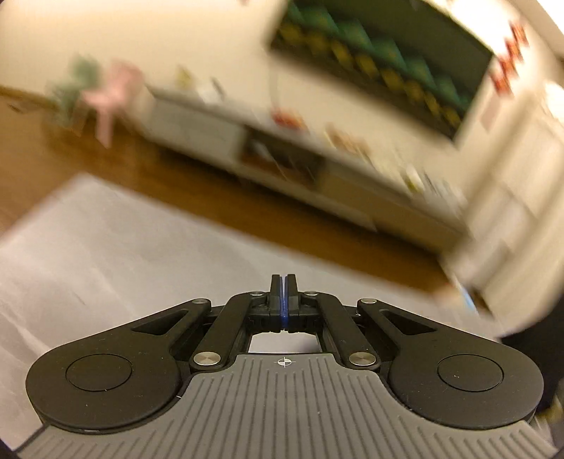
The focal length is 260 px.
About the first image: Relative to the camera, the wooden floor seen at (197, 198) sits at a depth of one hundred forty-one centimetres.
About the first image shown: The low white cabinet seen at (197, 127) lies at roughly one hundred thirty-six centimetres from the camera.
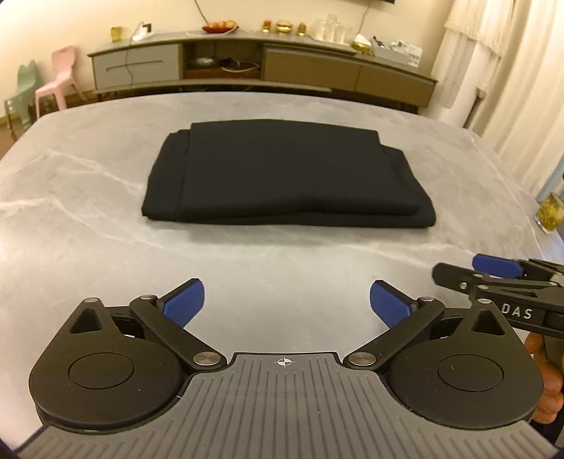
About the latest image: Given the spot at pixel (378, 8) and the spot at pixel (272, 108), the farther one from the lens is the spot at pixel (378, 8).
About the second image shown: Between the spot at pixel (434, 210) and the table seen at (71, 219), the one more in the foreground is the table seen at (71, 219).
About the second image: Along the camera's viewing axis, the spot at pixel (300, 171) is thirty centimetres out.
